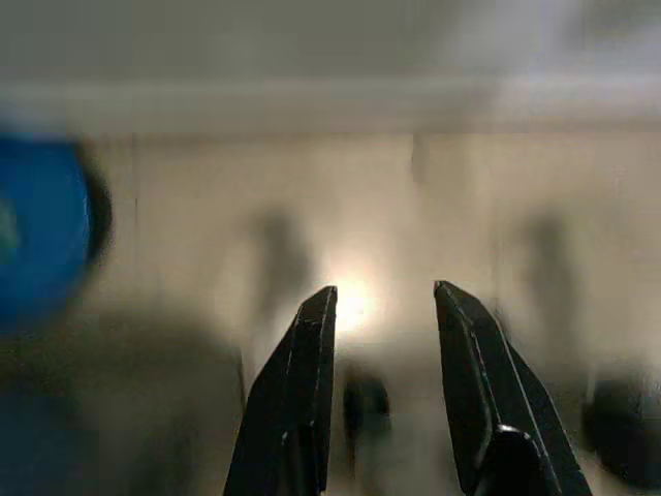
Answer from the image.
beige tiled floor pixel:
[413, 206]
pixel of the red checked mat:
red checked mat not visible
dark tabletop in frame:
false
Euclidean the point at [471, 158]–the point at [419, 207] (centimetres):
12.4
